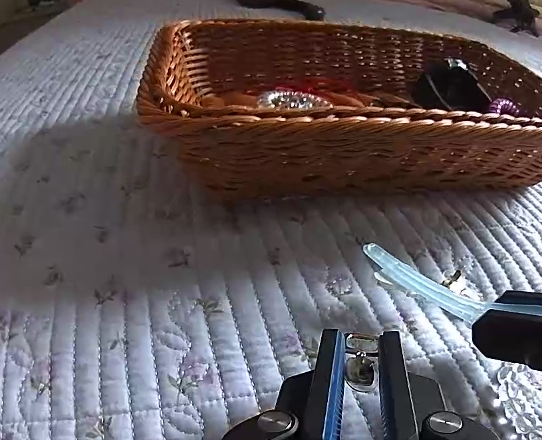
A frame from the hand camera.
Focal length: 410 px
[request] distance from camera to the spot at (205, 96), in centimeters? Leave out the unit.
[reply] 29.8
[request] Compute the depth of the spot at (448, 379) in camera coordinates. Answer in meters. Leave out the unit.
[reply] 0.136
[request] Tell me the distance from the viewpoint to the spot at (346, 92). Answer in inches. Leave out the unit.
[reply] 12.5
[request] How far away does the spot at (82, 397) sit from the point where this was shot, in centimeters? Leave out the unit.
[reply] 12.6
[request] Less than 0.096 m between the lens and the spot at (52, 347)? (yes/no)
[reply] No.
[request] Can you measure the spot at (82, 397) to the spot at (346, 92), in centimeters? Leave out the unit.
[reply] 28.2
